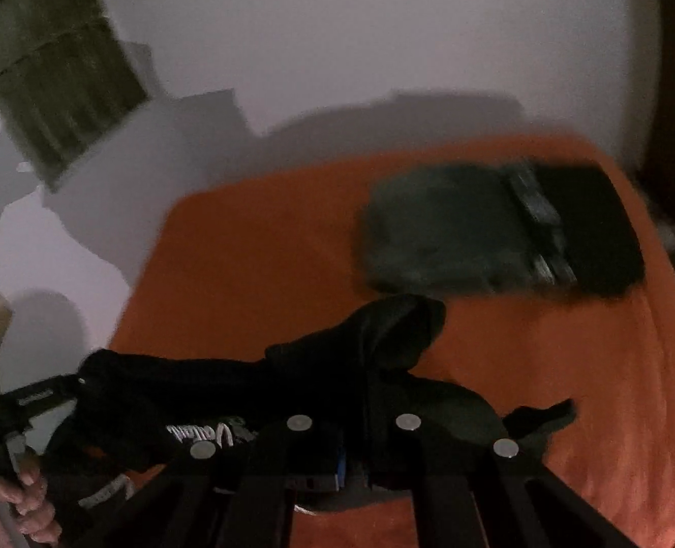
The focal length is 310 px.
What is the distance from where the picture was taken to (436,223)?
0.496m

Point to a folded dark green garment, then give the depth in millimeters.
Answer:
(456,240), 467 millimeters

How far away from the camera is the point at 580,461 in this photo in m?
0.278

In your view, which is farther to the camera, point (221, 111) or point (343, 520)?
point (221, 111)

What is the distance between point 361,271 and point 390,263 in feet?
0.369

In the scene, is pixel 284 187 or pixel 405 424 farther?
pixel 284 187

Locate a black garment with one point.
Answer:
(354, 388)

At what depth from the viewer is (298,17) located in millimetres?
619

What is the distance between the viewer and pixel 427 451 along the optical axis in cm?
6.9

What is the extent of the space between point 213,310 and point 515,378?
617 mm

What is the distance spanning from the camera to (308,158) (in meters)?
1.043

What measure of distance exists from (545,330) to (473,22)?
76.1 centimetres

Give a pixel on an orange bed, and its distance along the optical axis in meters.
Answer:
[263, 251], 0.738 meters

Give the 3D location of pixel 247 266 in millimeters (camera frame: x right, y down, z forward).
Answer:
(-213, -17, 723)

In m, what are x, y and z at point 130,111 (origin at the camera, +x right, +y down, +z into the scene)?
(-0.724, -0.561, 0.795)

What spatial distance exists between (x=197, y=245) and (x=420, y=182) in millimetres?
643

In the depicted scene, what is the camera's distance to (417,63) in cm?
70.1

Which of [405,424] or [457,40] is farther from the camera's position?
[457,40]

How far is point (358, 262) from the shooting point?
622 mm

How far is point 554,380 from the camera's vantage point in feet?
1.202
